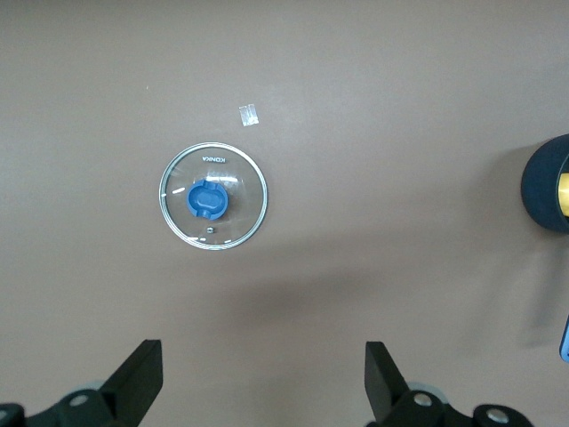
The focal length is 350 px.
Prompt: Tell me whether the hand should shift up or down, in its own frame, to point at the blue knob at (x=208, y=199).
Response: up

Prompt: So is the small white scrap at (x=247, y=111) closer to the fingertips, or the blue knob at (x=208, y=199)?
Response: the blue knob

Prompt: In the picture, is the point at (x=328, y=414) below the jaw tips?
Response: yes

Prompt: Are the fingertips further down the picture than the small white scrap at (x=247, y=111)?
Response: yes

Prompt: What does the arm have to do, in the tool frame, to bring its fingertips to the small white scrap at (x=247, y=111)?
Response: 5.2 cm left, 19.4 cm up, 39.2 cm forward

